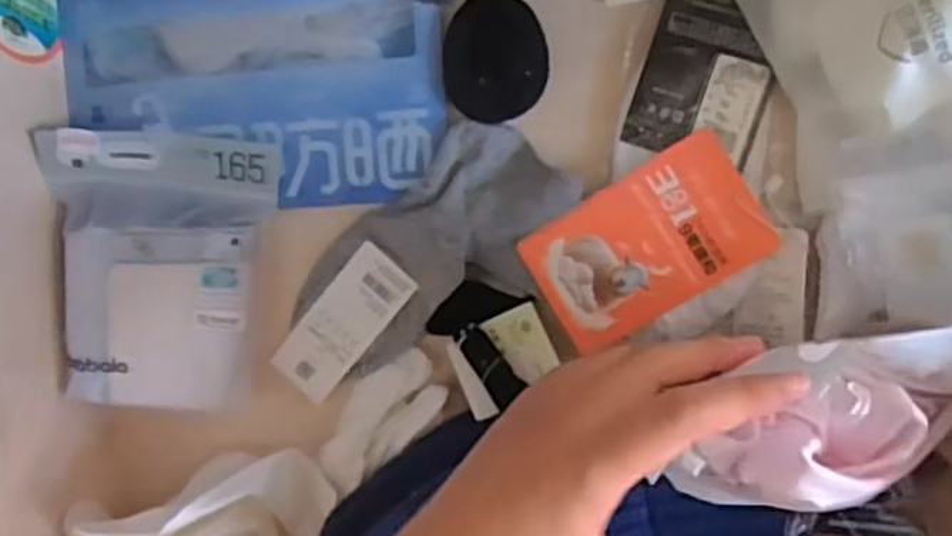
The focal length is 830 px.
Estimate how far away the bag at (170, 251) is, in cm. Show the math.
Endpoints: (157, 130), (157, 408)
Actual size ≈ 17.3 cm
Apparent size = 408 - 130 = 278 px
Distance from the camera = focal length * actual size / apparent size = 830 * 17.3 / 278 = 51.7 cm
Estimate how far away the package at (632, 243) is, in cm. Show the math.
Endpoints: (547, 304), (745, 184)
Actual size ≈ 13.5 cm
Apparent size = sqrt((745 - 547)^2 + (304 - 184)^2) = 232 px
Distance from the camera = focal length * actual size / apparent size = 830 * 13.5 / 232 = 48.3 cm
